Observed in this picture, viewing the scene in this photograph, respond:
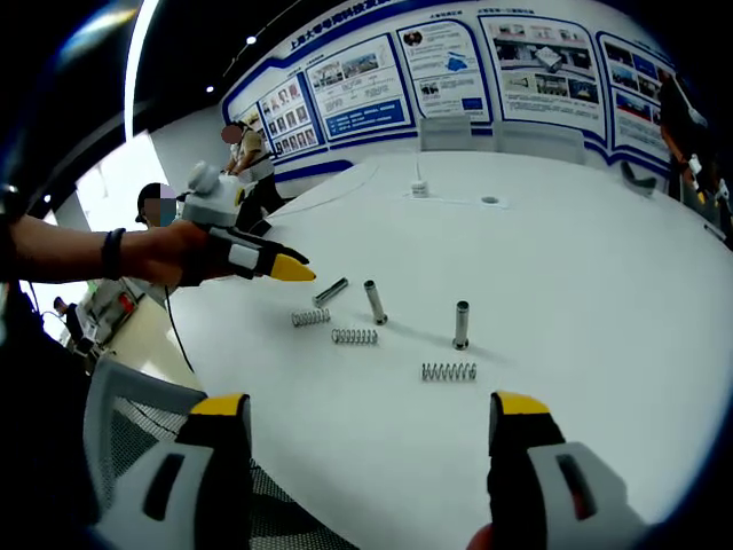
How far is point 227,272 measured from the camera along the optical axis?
0.255 m

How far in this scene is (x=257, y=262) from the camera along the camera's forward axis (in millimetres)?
243

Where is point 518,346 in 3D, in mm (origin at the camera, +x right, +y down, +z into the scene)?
(151, 65, 209)

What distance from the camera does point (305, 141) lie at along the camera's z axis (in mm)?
2765

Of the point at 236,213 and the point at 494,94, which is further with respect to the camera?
the point at 494,94

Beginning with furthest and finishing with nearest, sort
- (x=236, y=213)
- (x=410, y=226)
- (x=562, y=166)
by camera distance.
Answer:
(x=562, y=166), (x=410, y=226), (x=236, y=213)

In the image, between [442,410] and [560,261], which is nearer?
[442,410]

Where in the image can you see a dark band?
(110,253)

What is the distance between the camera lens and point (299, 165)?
312.5cm

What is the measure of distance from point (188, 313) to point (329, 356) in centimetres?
40.1

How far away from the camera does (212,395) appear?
245mm

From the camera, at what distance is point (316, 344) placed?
0.924ft

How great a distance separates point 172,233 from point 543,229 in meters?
0.549

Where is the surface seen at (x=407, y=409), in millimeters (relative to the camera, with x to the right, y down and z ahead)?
(32, 113, 195)

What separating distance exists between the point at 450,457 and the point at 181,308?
61.5 cm

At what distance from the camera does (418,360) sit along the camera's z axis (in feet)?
0.762

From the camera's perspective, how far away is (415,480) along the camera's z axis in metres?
0.141

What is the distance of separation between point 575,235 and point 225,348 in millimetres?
619
